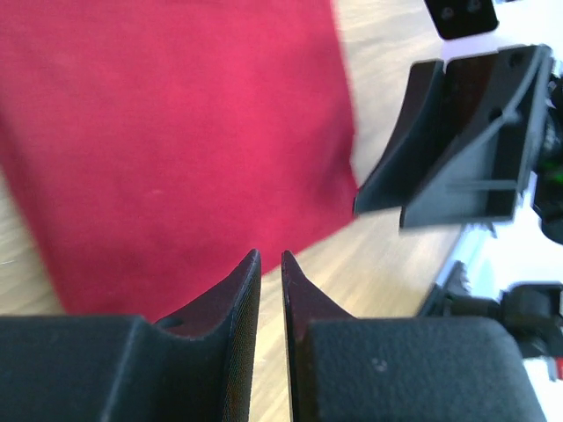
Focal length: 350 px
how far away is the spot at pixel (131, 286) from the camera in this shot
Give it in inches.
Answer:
7 in
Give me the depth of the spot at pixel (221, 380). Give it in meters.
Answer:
0.07 m
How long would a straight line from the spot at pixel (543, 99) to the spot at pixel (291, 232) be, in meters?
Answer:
0.18 m
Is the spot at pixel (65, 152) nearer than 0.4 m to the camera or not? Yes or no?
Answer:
Yes
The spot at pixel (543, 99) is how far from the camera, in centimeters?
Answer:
20 cm
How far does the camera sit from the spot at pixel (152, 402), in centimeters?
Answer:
4 cm
